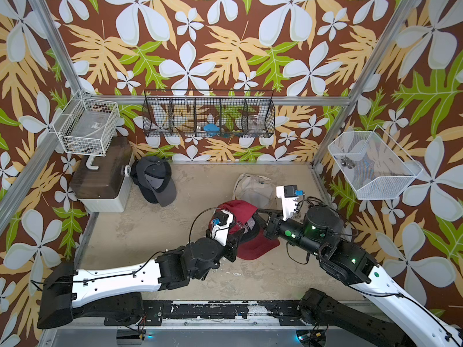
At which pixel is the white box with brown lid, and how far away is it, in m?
(99, 183), 0.935 m
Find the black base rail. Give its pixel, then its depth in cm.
(289, 313), 75.7 cm
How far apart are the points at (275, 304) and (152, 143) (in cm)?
94.9
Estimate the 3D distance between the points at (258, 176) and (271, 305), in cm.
54.7
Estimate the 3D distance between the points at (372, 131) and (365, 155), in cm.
9.9
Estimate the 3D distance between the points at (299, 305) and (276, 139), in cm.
78.9
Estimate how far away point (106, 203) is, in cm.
94.6
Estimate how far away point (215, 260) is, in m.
0.561
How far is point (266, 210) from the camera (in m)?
0.586
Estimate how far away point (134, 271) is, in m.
0.480
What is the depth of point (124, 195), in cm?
100.9
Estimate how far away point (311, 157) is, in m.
1.252
